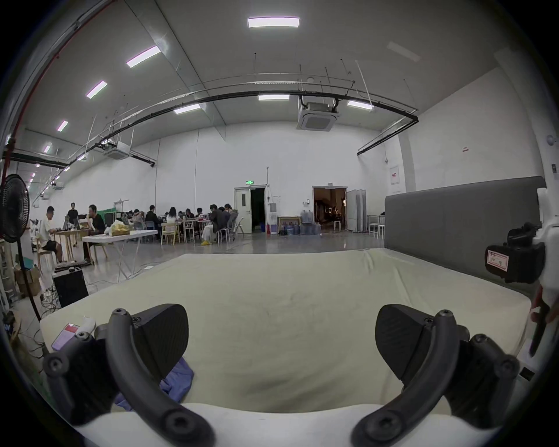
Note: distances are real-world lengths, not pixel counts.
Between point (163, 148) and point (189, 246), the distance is 6.27 m.
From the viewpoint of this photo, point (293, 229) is 6.58 m away.
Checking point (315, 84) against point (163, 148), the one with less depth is point (315, 84).
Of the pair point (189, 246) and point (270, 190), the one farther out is point (270, 190).
